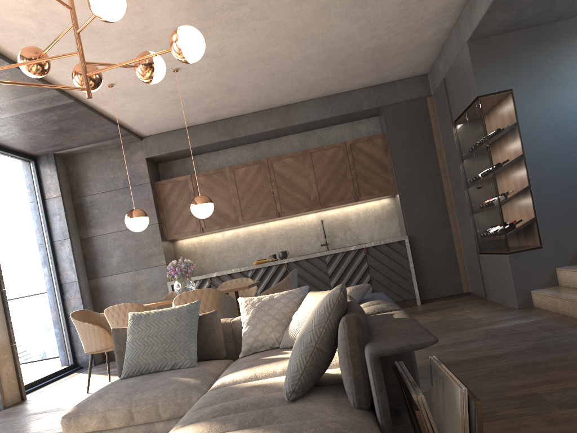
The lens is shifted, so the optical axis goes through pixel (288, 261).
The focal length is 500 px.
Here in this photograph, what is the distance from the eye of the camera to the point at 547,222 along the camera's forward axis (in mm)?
4996

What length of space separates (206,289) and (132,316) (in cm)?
89

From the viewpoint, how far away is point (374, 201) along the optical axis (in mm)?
7314

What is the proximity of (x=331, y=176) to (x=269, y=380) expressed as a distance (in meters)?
4.96

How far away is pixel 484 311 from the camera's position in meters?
5.29

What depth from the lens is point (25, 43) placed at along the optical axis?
4029 millimetres

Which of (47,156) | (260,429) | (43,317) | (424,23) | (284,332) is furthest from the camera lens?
(47,156)

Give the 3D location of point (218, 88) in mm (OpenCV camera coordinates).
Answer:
(-821, -2027, 5822)

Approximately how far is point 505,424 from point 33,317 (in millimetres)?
5771

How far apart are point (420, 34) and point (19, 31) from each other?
3884 mm

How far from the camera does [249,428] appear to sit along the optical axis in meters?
1.73

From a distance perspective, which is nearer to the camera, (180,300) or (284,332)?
(284,332)

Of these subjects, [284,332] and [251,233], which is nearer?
[284,332]

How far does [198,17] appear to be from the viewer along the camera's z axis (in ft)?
13.6

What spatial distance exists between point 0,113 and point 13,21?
179 cm

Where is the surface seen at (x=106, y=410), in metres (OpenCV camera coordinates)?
(-0.99, 0.81, 2.72)

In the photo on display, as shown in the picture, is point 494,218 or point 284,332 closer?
point 284,332

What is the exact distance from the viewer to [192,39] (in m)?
2.62

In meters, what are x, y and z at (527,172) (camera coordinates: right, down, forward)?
(2.40, -0.90, 5.00)

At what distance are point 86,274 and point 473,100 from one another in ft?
18.3

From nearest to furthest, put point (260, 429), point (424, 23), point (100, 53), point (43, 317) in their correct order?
point (260, 429), point (100, 53), point (424, 23), point (43, 317)

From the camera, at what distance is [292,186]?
279 inches

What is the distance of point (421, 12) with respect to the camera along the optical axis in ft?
15.9
